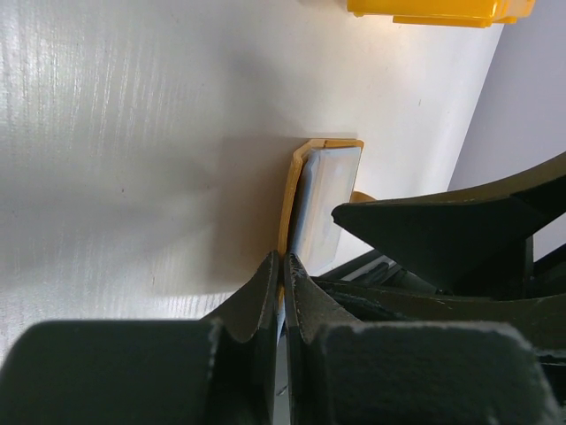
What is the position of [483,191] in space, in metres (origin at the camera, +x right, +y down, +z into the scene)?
(0.094, -0.014, 0.159)

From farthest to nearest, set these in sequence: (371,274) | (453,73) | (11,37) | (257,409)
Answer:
(453,73) → (371,274) → (11,37) → (257,409)

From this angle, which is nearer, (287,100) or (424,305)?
(424,305)

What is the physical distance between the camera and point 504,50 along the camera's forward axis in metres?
0.648

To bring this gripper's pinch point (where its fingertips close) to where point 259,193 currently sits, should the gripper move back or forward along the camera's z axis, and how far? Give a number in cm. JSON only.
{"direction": "forward", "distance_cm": 4.2}

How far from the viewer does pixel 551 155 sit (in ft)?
2.082

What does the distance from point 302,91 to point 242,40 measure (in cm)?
5.6

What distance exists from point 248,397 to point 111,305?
104 millimetres

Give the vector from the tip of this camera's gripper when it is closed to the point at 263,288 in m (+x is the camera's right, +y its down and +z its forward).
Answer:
(-0.004, 0.002, -0.052)

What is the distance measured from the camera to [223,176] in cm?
16.4

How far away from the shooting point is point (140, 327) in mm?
31

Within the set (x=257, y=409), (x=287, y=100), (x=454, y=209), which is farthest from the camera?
(x=287, y=100)

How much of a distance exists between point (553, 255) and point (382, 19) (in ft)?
0.626

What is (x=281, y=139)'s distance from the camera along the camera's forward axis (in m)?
0.191

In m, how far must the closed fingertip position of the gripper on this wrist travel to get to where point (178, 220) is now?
0.048

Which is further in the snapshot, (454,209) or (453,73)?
(453,73)

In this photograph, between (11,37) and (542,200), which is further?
(542,200)

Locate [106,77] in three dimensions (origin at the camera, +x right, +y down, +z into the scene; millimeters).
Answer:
(-56, -45, 105)

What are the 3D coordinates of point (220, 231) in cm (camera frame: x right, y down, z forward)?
(-3.2, 0.5, 17.5)

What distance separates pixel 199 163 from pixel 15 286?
79 millimetres

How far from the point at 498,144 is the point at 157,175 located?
74.2 cm

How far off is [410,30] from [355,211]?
0.199 meters

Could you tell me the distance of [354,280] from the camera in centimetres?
37.5

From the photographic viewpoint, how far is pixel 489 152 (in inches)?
27.13

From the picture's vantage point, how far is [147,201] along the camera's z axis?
13.3cm

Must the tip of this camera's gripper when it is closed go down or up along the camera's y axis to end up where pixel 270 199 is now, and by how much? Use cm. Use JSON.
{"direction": "up", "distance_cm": 3.0}

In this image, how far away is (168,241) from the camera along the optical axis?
0.489 ft
